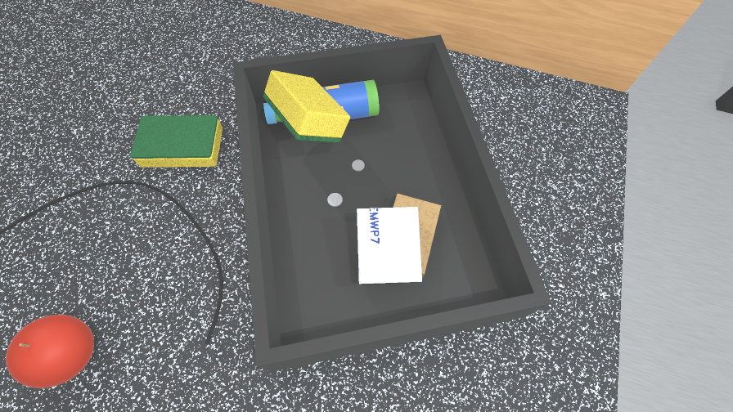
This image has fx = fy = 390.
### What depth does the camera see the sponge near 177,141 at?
about 541 mm

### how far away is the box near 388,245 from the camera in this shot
about 451 mm

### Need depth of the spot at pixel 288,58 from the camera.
about 552 mm

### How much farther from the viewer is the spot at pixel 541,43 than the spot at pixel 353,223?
about 126 mm

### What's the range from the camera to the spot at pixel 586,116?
about 610 mm

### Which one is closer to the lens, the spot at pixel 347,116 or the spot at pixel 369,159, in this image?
the spot at pixel 347,116

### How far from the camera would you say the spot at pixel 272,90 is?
about 486 mm

